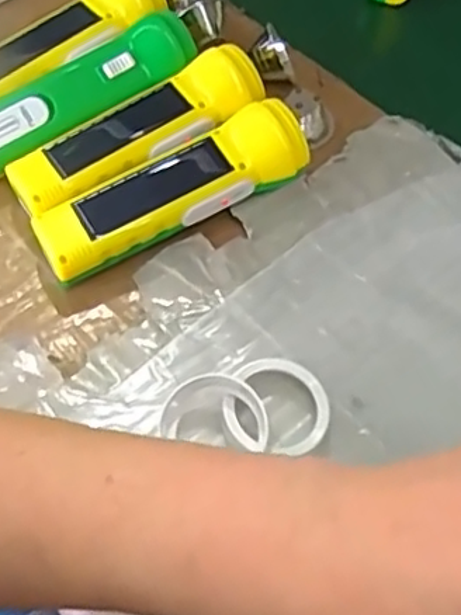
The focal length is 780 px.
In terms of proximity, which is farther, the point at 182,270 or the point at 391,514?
the point at 182,270

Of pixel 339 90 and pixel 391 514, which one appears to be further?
pixel 339 90

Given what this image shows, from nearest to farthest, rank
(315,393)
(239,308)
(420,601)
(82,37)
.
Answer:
(420,601)
(315,393)
(239,308)
(82,37)

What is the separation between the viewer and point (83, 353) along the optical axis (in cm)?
41.9

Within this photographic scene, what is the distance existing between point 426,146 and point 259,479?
0.316 metres

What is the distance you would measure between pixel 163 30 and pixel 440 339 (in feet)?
0.843

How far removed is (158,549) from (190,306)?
0.208 m

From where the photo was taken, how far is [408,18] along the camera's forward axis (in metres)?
0.609

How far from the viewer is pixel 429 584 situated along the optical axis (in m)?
0.214

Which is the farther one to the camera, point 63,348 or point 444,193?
point 444,193

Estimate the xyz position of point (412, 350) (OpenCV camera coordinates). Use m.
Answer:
(0.096, 0.022, 0.429)

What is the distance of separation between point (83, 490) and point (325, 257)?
24.2cm

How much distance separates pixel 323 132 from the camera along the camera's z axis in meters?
0.506

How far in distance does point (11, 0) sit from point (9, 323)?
0.278 meters

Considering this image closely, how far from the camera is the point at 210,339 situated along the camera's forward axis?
43.0 centimetres

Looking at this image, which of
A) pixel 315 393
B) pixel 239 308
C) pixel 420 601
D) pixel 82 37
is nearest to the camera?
pixel 420 601

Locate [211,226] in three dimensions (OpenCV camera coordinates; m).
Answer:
(-0.012, -0.049, 0.465)

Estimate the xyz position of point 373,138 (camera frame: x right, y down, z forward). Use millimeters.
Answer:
(92, -110, 504)

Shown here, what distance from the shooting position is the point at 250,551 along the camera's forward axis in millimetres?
239

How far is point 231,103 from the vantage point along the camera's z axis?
0.467m

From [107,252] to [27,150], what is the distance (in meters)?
0.087

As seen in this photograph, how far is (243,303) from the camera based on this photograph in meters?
0.442

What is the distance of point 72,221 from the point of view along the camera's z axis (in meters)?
0.428
